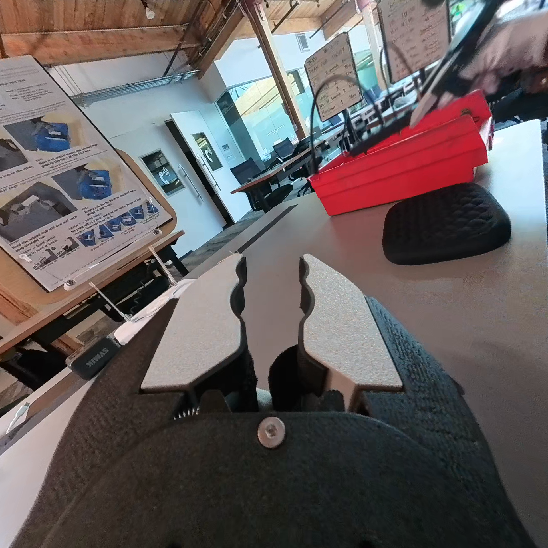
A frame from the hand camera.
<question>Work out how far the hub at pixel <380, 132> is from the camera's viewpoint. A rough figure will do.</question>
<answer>46 cm</answer>
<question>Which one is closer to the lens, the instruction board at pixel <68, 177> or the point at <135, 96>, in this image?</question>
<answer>The instruction board at pixel <68, 177></answer>
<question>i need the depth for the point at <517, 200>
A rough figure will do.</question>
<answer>28 cm</answer>
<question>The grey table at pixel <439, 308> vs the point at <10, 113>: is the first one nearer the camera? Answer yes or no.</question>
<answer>Yes</answer>
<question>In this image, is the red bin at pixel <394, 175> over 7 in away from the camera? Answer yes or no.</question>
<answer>Yes</answer>
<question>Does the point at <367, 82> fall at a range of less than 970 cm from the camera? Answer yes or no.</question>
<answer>Yes</answer>
